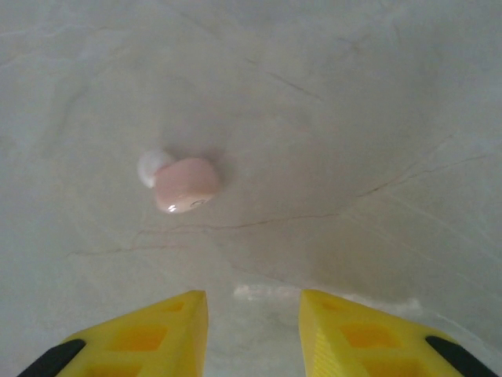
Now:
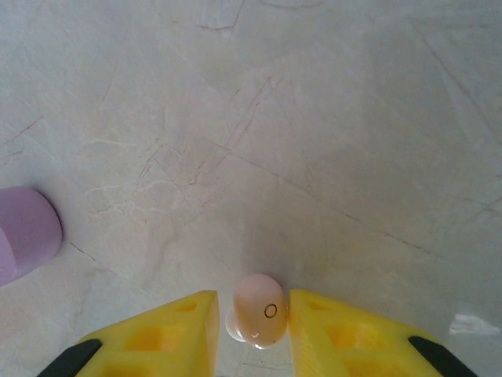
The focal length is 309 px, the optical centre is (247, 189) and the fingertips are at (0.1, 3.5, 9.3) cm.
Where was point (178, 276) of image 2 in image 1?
[82, 139]
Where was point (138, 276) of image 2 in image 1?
[39, 145]
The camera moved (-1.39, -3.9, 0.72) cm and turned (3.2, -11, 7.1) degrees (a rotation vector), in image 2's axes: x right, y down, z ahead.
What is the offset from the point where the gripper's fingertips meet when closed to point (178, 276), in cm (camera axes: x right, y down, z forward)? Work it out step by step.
Match in image 1: (82, 139)
Lens distortion: small
With the camera's turn undone = (82, 139) rotated by (-3.2, 11, -7.1) degrees = (149, 175)
Shift in y = 175 - 276 = -101 px
Pixels from centre = 175 - 189 = -14 px
Depth = (focal length * move down - pixels from centre * move ahead) / shift = (309 * (-3.9) - (-14) * 0.72) / (-101) = (-1205.1 - (-10.08)) / (-101) = -1195.02 / (-101) = 11.8 cm
Right of the camera = (x - centre x) * depth / focal length = (178 - 247) * 11.8 / 309 = -2.6 cm
Down from the camera = (y - centre y) * depth / focal length = (276 - 189) * 11.8 / 309 = 3.3 cm
From the fingertips = (right, down, depth) - fingertips = (-2.6, 3.3, 11.8) - (0.1, 3.5, 9.3) = (-2.7, -0.2, 2.5) cm
Between the fingers? no
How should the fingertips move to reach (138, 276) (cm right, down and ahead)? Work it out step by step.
Match in image 1: (39, 145)
Lens distortion: small
With the camera's turn undone = (39, 145) rotated by (-3.2, 11, -7.1) degrees = (114, 186)
Shift in y = 186 - 276 = -90 px
Pixels from centre = 186 - 189 = -3 px
Depth = (focal length * move down - pixels from centre * move ahead) / shift = (309 * (-3.9) - (-3) * 0.72) / (-90) = (-1205.1 - (-2.16)) / (-90) = -1202.94 / (-90) = 13.4 cm
Right of the camera = (x - centre x) * depth / focal length = (138 - 247) * 13.4 / 309 = -4.7 cm
Down from the camera = (y - centre y) * depth / focal length = (276 - 189) * 13.4 / 309 = 3.8 cm
From the fingertips = (right, down, depth) - fingertips = (-4.7, 3.8, 13.4) - (0.1, 3.5, 9.3) = (-4.8, 0.3, 4.1) cm
Between the fingers? no
